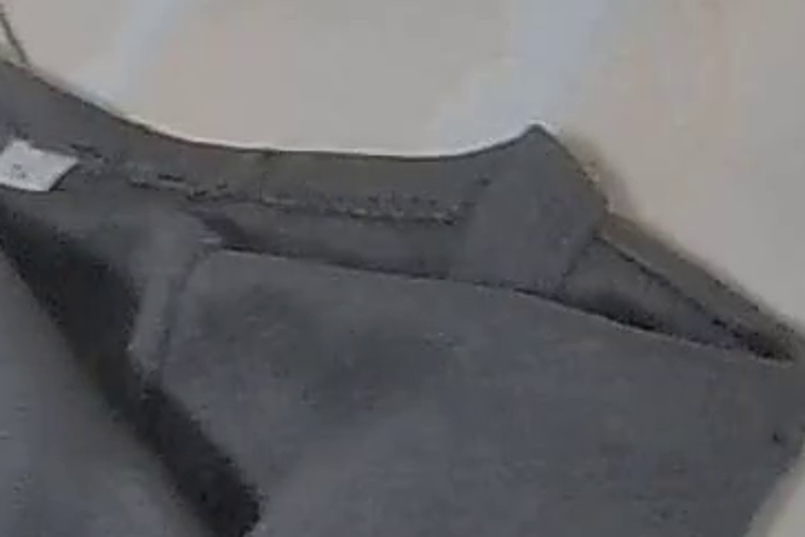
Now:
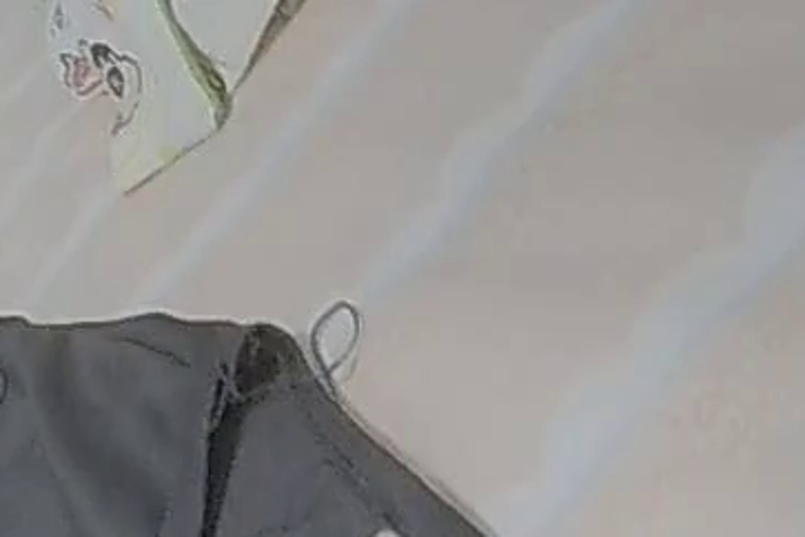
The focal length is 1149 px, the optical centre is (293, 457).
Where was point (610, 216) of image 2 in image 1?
out of view
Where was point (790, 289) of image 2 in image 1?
out of view
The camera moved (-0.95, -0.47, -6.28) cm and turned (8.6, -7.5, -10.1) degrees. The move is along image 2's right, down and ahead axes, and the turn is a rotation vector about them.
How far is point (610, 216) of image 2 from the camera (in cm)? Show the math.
Same point in image 1: out of view, so can't triangulate
Depth by eye: about 21.8 cm
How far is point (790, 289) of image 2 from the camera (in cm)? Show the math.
Same point in image 1: out of view, so can't triangulate
Depth by eye: about 18.2 cm
